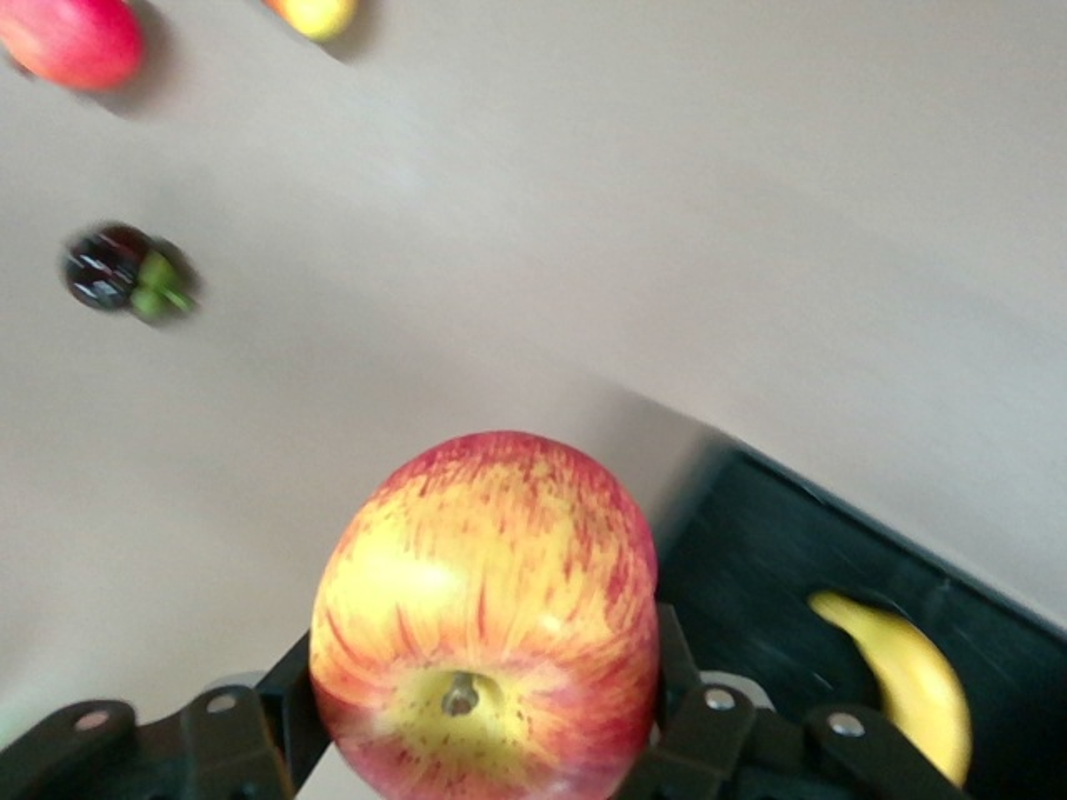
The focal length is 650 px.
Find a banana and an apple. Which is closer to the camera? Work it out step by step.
Banana: at (924, 699), depth: about 37.7 cm
Apple: at (487, 637), depth: about 10.5 cm
Comparison: 10.5 < 37.7
Answer: apple
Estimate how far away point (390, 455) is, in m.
0.46
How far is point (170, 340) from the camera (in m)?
0.47
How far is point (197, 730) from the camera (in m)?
0.11
